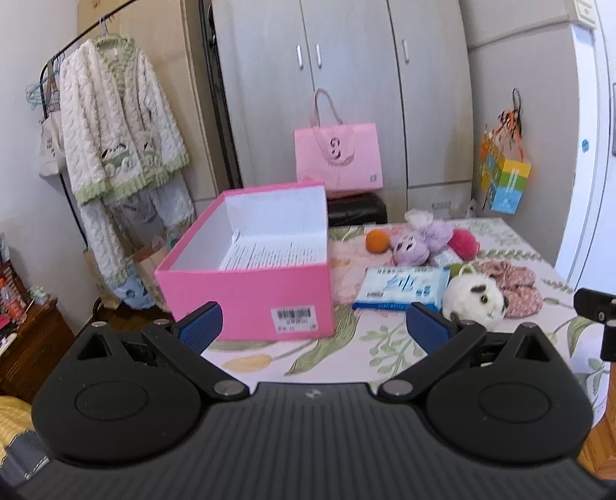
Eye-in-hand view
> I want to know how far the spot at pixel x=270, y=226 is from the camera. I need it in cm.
about 57.5 cm
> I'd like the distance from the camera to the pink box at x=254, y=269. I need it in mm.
about 288 mm
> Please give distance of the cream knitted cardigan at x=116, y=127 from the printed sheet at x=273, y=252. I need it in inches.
about 31.2 in
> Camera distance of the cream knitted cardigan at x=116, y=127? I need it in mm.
about 792 mm
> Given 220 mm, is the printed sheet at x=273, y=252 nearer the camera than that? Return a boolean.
false
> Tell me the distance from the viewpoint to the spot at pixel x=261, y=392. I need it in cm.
about 5.9 cm
